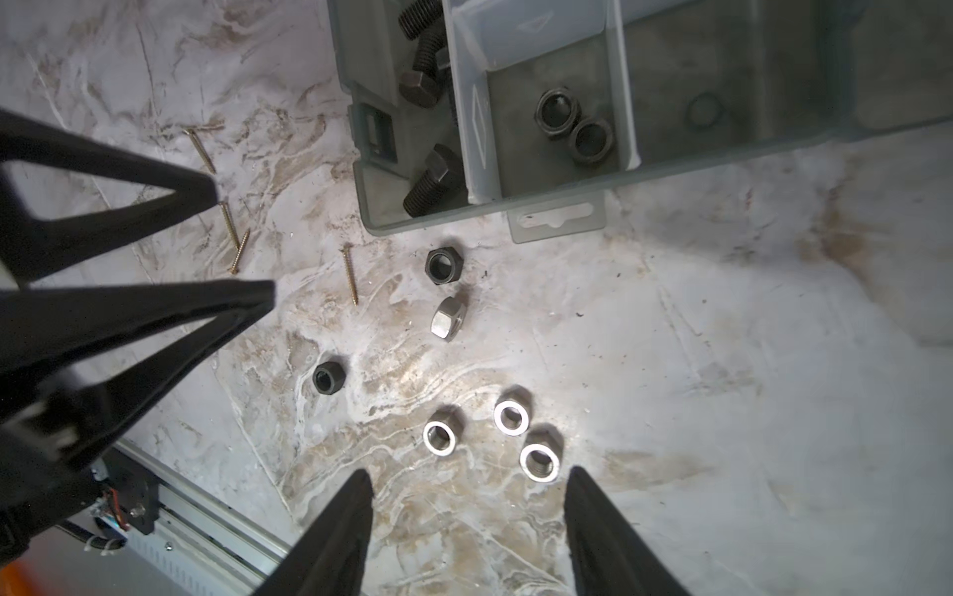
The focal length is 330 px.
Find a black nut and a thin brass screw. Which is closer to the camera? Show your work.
Black nut: at (444, 261), depth ≈ 21.3 cm
Thin brass screw: at (190, 131), depth ≈ 27.6 cm
Comparison: 21.3 < 27.6
Answer: black nut
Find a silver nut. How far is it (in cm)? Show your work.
Location: (448, 317)
Endpoints: (439, 336), (458, 300)
Apparent span = √((458 - 439)² + (336 - 300)²) = 41 px
Actual span ≈ 2.3 cm
Depth = focal length · actual span / apparent span = 330 · 2.3 / 41 = 18.5 cm
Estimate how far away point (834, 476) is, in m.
0.16
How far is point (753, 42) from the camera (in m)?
0.15
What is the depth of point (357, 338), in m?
0.25
